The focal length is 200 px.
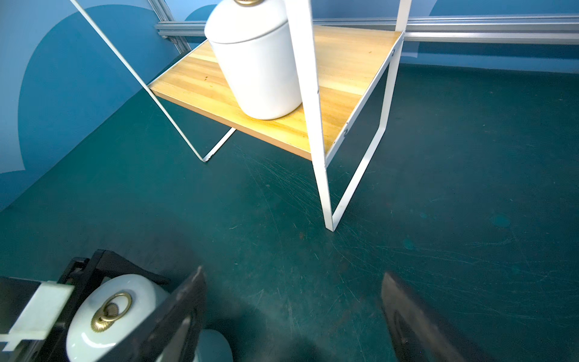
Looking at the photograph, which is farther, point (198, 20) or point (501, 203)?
point (198, 20)

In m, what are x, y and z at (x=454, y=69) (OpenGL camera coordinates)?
(0.353, 0.204, -0.429)

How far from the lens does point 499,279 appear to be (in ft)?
0.754

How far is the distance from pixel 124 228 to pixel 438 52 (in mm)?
712

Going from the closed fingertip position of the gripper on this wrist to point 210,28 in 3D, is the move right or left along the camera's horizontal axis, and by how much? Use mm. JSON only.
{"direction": "left", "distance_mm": 61}

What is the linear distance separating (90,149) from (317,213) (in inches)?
24.52

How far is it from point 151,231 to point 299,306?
0.925 feet

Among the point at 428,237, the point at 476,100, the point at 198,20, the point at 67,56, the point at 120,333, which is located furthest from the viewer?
the point at 198,20

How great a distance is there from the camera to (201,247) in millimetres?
324

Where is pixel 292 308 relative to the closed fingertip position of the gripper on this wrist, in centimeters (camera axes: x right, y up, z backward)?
(0.5, -10.8, -15.9)

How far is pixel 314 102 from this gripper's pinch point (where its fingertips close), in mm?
95

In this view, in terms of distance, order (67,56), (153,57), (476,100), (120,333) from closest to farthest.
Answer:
(120,333) < (476,100) < (67,56) < (153,57)

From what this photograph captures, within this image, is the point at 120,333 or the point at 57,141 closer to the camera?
the point at 120,333

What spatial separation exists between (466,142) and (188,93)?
42.9 centimetres

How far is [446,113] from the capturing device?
0.370 metres

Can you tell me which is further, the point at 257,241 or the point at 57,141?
the point at 57,141

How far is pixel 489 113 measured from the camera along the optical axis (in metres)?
0.351

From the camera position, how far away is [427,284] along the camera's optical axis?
0.241 meters

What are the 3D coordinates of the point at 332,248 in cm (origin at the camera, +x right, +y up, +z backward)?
(6.1, -9.8, -28.4)

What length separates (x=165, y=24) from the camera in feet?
2.220

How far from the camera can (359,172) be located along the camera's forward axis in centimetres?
33.7

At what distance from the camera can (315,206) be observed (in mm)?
323

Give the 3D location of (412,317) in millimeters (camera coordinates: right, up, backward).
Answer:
(41, -45, -68)

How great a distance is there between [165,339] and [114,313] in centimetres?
17.9

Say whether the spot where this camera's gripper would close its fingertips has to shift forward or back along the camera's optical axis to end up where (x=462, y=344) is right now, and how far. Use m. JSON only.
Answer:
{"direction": "back", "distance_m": 0.038}

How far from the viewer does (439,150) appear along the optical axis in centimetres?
33.2

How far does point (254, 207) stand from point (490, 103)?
45.3 centimetres
